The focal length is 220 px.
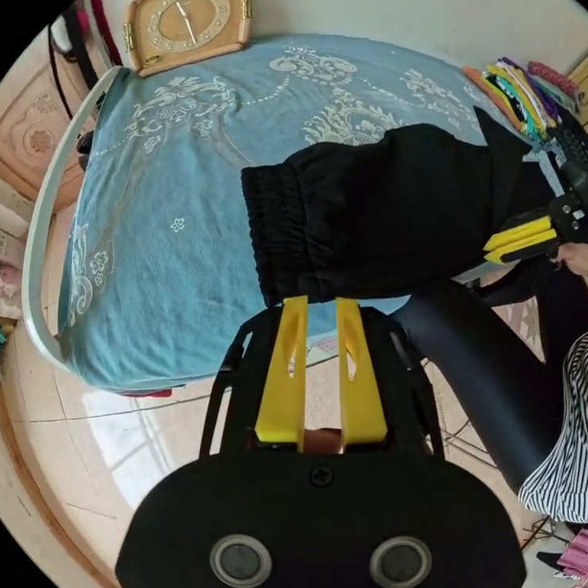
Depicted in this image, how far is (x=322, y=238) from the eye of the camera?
0.311m

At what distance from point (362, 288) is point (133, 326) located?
1.323ft

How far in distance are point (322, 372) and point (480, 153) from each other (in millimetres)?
1111

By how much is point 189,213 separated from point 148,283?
5.94 inches

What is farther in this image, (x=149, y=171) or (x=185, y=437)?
(x=185, y=437)

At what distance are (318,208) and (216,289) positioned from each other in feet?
0.692

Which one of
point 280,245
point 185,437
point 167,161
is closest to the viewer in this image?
point 280,245

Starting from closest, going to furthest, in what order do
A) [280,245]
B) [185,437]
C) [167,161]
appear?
[280,245] < [167,161] < [185,437]

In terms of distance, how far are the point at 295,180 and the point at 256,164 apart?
167mm

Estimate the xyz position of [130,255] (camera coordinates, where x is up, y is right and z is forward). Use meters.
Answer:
(0.079, -0.325, 0.375)

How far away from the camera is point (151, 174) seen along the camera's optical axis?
418 mm

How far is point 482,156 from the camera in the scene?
45.2 cm

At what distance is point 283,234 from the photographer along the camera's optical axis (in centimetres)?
31.0

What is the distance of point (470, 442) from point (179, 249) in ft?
5.821

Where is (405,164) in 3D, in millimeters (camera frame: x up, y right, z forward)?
(302, 243, 420)

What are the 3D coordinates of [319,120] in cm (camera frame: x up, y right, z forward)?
(44.2, 5.0, 46.7)

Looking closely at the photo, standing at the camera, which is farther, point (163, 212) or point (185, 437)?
point (185, 437)

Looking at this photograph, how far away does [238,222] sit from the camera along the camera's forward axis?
15.66 inches

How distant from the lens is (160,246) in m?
0.382

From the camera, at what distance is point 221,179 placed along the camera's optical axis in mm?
418

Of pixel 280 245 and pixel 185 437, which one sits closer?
pixel 280 245

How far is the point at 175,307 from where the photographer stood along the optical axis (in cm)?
36.0

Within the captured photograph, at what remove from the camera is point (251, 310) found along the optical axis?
0.368 m
